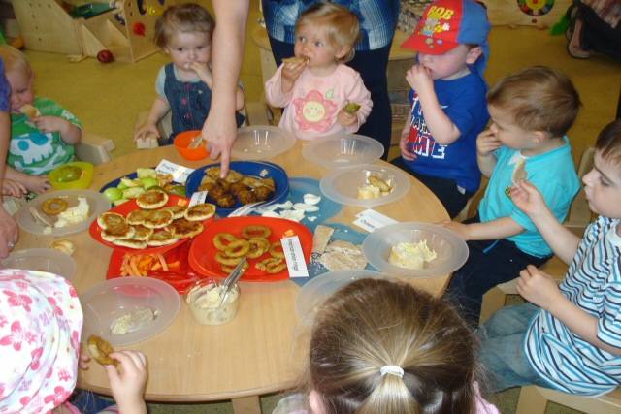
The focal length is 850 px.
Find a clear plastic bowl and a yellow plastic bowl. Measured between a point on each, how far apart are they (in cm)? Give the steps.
Clear plastic bowl: pixel (415, 234), depth ≈ 159.5 cm
Yellow plastic bowl: pixel (76, 182), depth ≈ 177.4 cm
Offset in the image plane ≈ 69.0 cm
Depth offset = 177.4 - 159.5 = 17.9 cm
Straight-line distance = √(offset in the image plane² + depth offset²) = √(69.0² + 17.9²) = 71.3 cm
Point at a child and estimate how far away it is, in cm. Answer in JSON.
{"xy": [513, 161], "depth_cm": 178.2}
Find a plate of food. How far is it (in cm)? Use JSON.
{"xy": [151, 223], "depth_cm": 157.5}
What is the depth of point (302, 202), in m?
1.709
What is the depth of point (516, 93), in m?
1.700
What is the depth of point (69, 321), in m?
1.263
